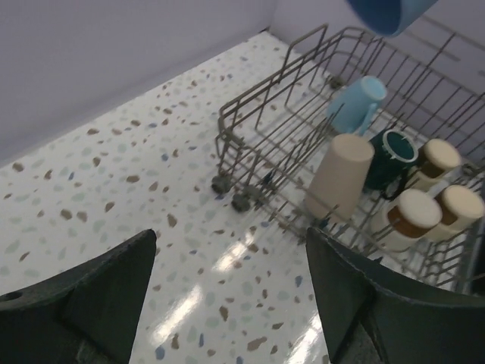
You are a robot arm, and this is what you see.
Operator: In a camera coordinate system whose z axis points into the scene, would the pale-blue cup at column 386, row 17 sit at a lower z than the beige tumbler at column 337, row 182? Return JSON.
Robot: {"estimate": "yes"}
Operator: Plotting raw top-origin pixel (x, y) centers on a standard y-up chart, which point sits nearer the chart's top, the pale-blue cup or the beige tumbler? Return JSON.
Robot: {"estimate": "the beige tumbler"}
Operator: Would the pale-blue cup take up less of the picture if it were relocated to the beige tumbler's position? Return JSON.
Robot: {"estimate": "yes"}
